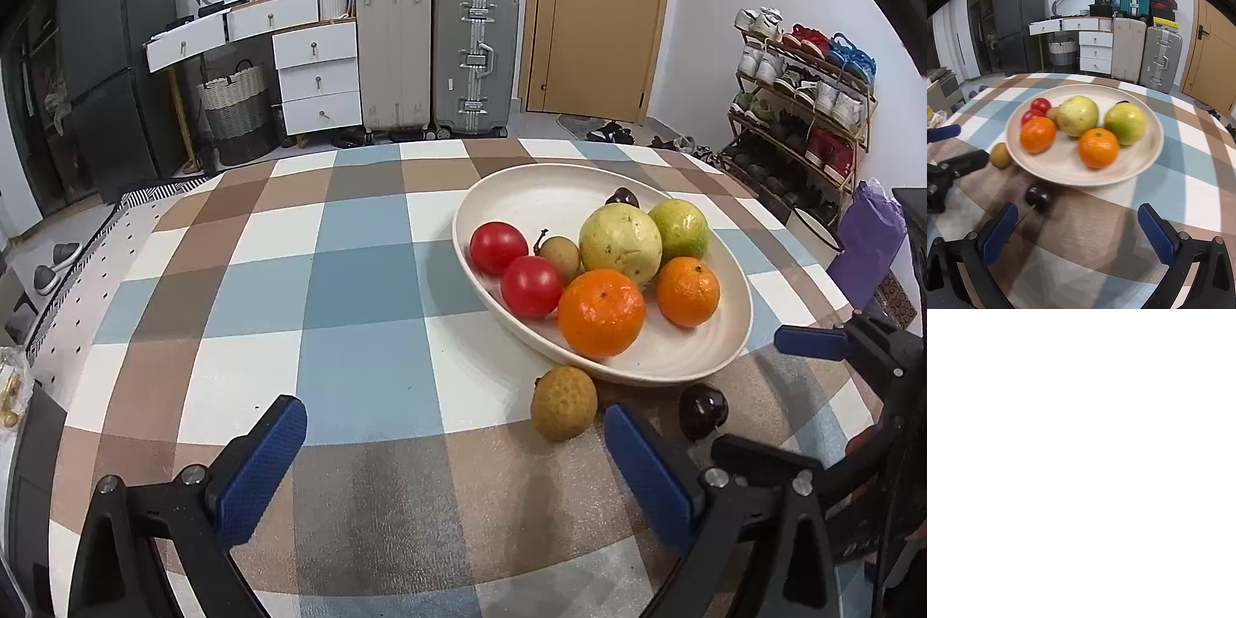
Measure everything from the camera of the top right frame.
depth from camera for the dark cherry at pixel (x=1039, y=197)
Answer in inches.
Around 5.2 inches.
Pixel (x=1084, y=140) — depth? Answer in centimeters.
Around 15.5 centimeters.
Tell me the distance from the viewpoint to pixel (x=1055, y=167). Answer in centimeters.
Around 17.5 centimeters.
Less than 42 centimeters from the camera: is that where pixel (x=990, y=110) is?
Yes.
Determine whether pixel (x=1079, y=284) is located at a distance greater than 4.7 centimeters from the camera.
Yes.
